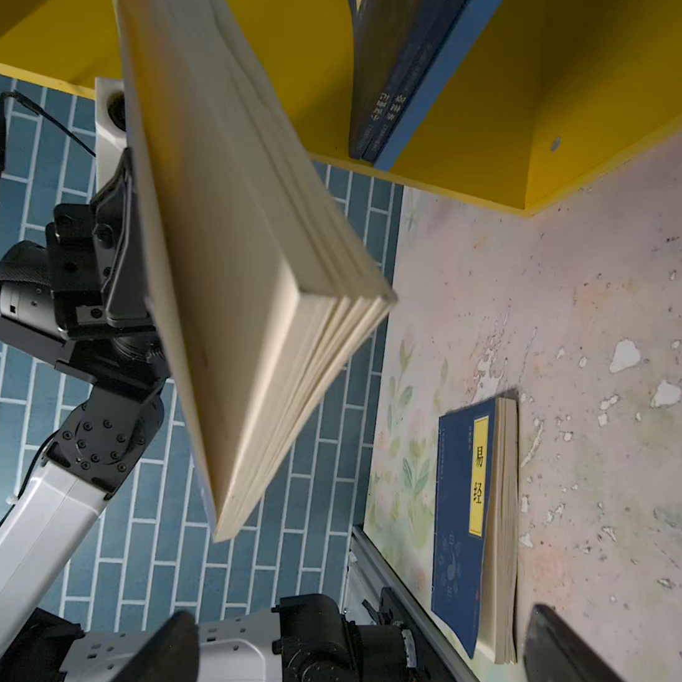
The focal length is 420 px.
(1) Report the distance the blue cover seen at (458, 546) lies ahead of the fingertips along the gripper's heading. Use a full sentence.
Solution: Along the gripper's pointing direction, the blue cover seen at (458, 546) lies ahead of the fingertips by 0.216 metres.
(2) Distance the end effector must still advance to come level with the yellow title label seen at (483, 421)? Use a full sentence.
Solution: For the fingertips to be even with the yellow title label seen at (483, 421), the arm must advance 0.248 metres.
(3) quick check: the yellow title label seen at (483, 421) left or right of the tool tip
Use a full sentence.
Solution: The yellow title label seen at (483, 421) lies to the gripper's right.
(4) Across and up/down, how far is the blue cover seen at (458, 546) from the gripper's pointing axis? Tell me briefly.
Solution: It's 0.097 metres to the right and 0.202 metres down.
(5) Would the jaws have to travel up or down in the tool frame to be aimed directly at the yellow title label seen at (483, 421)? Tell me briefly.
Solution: Move down.
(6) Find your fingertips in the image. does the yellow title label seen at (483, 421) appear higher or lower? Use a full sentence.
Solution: In the image, the yellow title label seen at (483, 421) appears higher than the fingertips.
